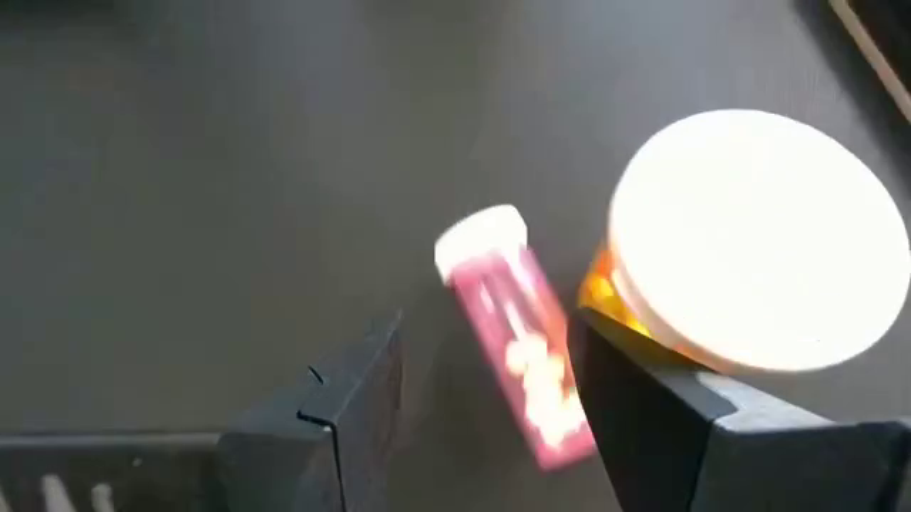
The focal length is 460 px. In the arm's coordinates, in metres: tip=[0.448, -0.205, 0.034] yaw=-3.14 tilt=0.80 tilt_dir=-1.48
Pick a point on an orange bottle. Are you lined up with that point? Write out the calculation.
Orange bottle: pixel (759, 238)
Spot straight below the gripper: (497, 356)
Gap right in the image ~ 0.046 m
Gap up in the image ~ 0.007 m
Image right, in the arm's axes = (cos(yaw), sin(yaw)) = (cos(-3.14), sin(-3.14)) = (-1.000, -0.002)
Image up, in the arm's axes = (-sin(yaw), cos(yaw)) = (0.002, -1.000)
Move = gap right * image right + gap up * image up = 0.046 * (-1.000, -0.002) + 0.007 * (0.002, -1.000) = (-0.046, -0.007) m
New position = tip + move = (0.448, -0.205) + (-0.046, -0.007) = (0.402, -0.212) m
Length of the move = sqrt((-0.046)**2 + (-0.007)**2) = 0.047 m
Lined up (within 0.02 m)? 0.047 >= 0.02, so no
